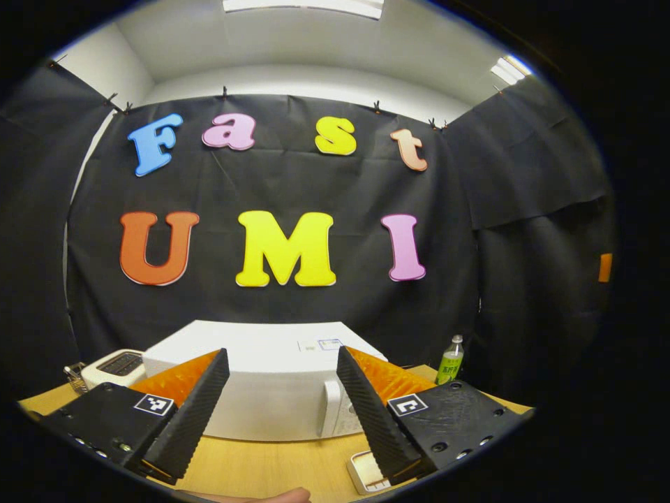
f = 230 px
(1) Range to the white toaster at pixel x=115, y=365 in inches? Round it. Answer in JSON.
Solution: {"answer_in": 8}
(2) Range to the white microwave at pixel x=263, y=402 in inches? Round it. Answer in JSON.
Solution: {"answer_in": 10}
(3) Range to the point at x=292, y=260 in inches? Round it. Answer in JSON.
Solution: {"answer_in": 28}
